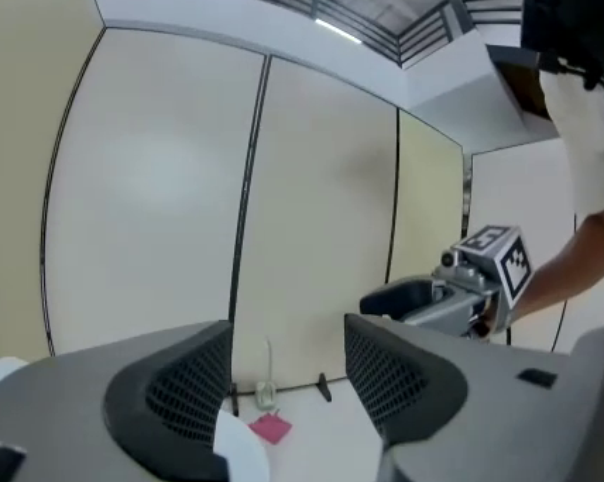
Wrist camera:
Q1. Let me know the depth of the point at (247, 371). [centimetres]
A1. 96.6 centimetres

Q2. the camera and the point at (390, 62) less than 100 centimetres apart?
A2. no

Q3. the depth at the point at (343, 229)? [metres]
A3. 1.095 metres

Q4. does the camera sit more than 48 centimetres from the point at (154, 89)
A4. yes

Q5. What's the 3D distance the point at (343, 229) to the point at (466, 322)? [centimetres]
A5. 93.5 centimetres

